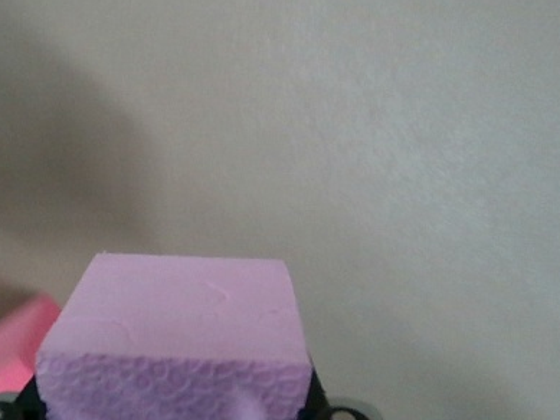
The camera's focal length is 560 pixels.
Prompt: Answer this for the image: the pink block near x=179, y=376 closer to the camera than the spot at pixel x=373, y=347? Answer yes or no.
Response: yes

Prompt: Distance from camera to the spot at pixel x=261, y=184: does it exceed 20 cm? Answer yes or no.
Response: yes

